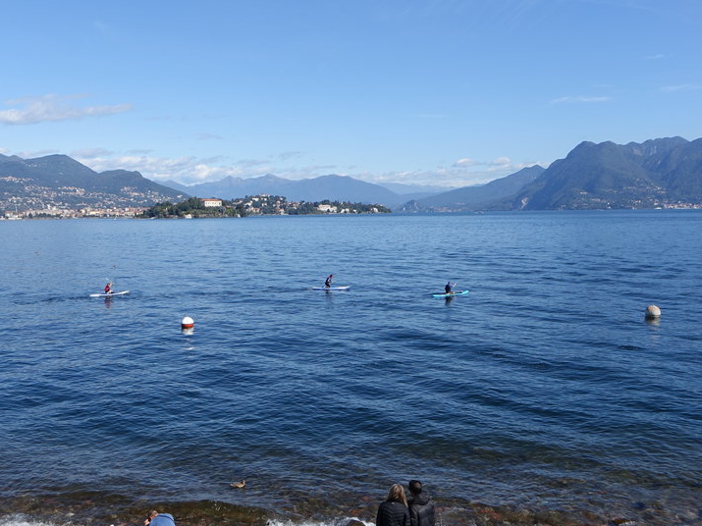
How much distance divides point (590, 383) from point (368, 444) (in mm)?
13609

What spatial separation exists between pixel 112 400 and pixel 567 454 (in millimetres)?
19109

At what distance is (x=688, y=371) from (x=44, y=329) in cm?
4057

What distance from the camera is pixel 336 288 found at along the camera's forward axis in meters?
59.9

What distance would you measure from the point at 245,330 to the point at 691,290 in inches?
1652

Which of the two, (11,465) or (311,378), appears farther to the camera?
(311,378)

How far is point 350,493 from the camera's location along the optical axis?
19.0 m

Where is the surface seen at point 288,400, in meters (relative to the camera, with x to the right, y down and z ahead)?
(-2.95, 6.32, 27.24)

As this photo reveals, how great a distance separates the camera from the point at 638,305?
51618mm

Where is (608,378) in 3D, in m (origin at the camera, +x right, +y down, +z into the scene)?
(12.65, 5.76, 31.79)

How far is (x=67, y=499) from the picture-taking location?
1783cm

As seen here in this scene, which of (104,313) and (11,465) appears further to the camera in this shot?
(104,313)

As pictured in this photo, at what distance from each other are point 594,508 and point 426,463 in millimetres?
5204

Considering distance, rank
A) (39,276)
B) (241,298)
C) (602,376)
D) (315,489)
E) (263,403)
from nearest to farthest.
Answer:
(315,489) < (263,403) < (602,376) < (241,298) < (39,276)

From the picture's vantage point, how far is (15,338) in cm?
3847

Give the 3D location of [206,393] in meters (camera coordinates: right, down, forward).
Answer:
(-6.99, 6.28, 28.16)

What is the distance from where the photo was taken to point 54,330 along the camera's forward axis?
1627 inches

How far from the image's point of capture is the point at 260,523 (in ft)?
55.8

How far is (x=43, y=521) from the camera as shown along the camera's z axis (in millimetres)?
16529

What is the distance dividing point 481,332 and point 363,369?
12.3m

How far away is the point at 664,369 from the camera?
110 ft

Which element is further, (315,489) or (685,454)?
(685,454)

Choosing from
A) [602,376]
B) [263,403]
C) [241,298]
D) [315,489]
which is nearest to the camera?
[315,489]
